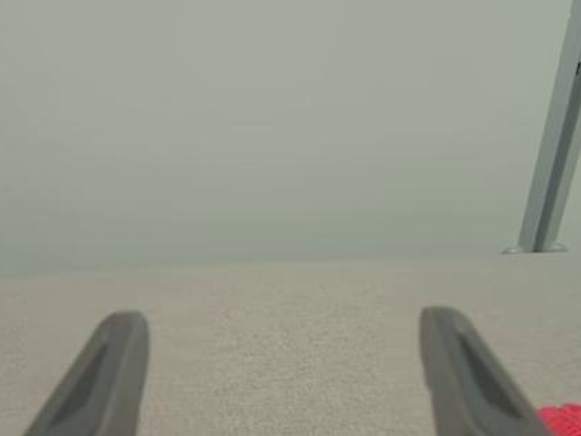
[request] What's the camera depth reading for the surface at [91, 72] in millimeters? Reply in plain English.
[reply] About 726 mm from the camera.
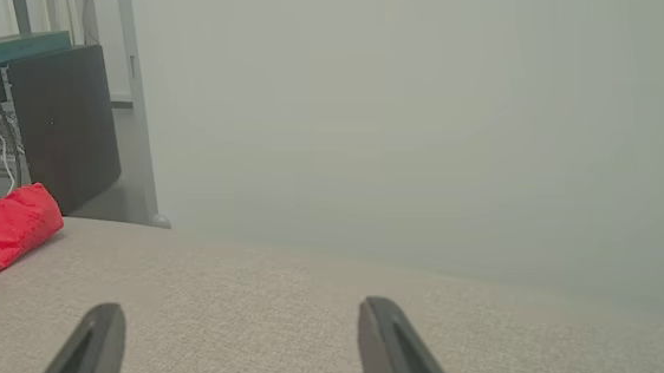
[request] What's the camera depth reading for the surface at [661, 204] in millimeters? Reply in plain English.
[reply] About 684 mm from the camera.
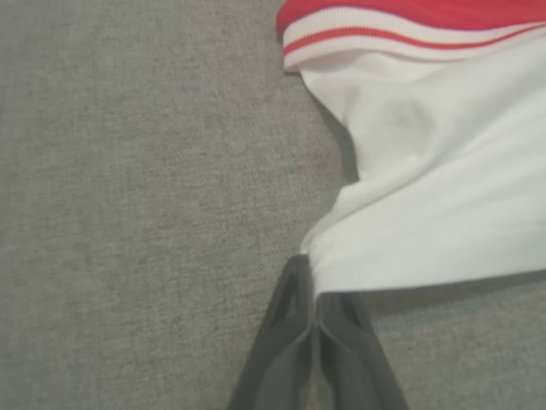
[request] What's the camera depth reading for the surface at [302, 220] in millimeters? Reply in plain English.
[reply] About 113 mm from the camera.
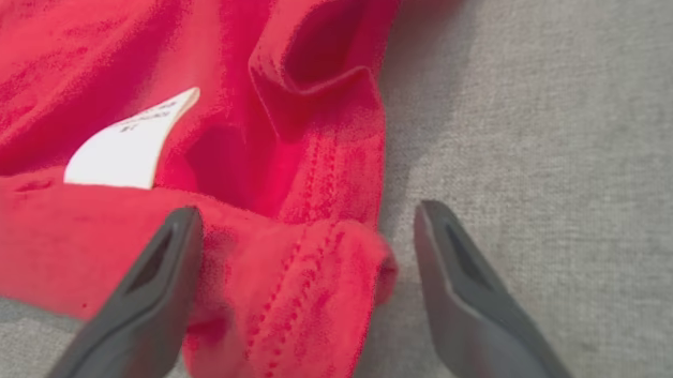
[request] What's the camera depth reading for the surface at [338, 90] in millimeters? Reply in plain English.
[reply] About 141 mm from the camera.
